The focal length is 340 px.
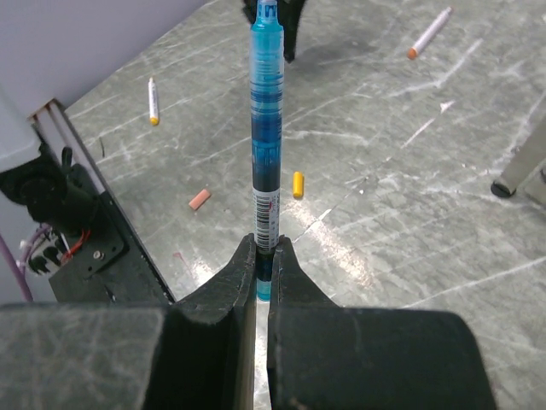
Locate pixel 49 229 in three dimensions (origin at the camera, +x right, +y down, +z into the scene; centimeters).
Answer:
(-34.9, 4.0, 50.2)

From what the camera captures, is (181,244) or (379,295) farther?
(181,244)

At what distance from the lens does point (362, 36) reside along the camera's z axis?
20.38 inches

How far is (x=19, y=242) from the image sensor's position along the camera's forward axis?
0.51 meters

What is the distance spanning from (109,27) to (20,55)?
154mm

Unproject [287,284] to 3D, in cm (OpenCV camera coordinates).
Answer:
(0.2, 2.2, 9.0)

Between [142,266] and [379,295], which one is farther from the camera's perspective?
[142,266]

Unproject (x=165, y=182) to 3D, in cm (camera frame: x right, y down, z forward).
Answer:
(-16.5, -3.0, 48.9)

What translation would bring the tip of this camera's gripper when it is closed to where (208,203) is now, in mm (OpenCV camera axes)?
(-90, -18, 305)

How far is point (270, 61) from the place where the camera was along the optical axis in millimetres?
91

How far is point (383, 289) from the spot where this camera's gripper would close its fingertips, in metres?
0.24

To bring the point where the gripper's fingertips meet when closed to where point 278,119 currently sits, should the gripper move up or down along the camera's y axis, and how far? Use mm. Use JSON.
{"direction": "up", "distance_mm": 44}

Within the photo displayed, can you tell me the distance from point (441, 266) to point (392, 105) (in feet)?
0.73

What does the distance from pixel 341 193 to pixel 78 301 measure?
367 mm

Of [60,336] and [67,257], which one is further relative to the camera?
[67,257]

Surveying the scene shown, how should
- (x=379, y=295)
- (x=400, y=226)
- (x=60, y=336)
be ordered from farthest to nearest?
1. (x=400, y=226)
2. (x=379, y=295)
3. (x=60, y=336)

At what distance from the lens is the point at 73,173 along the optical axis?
1.731 ft

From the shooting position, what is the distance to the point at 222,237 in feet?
1.40

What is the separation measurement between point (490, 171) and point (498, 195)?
3.1cm

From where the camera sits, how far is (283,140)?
0.47 meters

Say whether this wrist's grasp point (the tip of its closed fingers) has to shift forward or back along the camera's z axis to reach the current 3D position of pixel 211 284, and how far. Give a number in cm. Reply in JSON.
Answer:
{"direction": "back", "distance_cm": 5.7}

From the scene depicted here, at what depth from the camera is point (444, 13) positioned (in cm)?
49.3

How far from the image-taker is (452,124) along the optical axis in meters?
0.41

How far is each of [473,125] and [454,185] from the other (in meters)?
0.09

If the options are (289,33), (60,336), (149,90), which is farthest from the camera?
(149,90)

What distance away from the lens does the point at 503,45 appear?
0.45 m

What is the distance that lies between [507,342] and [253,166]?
0.33 metres
